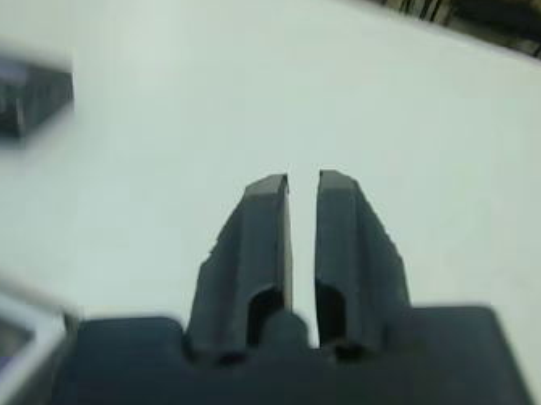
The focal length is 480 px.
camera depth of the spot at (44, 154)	26.0 cm
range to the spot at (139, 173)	26.0 cm
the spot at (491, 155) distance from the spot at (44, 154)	29.3 cm
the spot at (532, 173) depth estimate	33.3 cm
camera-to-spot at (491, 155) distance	34.2 cm
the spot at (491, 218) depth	28.2 cm
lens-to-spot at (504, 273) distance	24.7 cm
